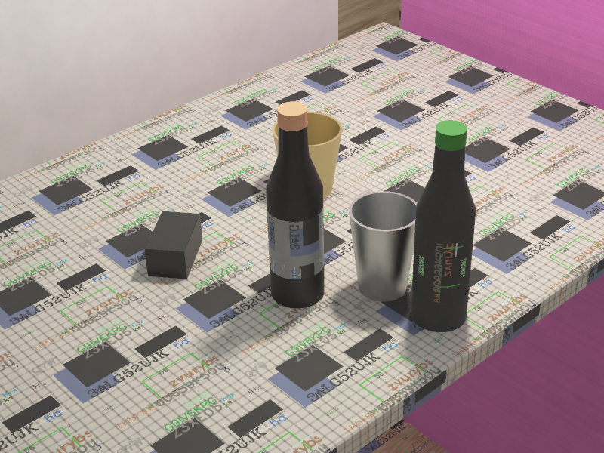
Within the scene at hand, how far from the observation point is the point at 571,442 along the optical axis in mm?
1931

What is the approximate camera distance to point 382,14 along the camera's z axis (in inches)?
116.06

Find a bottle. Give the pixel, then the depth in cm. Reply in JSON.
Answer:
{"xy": [444, 236], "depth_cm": 104.3}

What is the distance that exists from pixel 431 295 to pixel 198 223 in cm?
30.5

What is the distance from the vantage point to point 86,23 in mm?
1519

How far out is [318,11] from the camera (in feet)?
6.025

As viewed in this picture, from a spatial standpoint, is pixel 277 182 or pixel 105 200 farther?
pixel 105 200

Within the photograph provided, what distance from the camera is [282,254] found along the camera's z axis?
111.4 cm

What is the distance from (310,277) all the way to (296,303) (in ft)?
0.121

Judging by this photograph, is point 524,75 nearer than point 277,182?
No

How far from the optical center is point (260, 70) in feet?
5.903

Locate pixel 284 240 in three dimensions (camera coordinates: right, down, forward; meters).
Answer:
(-0.019, 0.015, 1.102)

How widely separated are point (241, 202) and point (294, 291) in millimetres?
225

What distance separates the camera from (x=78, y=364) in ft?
3.556

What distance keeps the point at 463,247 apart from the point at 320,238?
15.5 cm

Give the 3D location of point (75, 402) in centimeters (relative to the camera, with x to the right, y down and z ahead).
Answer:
(-22.4, 17.4, 103.8)

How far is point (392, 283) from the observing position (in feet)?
3.745

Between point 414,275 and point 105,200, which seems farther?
point 105,200

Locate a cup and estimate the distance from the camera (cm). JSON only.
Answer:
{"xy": [383, 247], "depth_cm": 110.5}
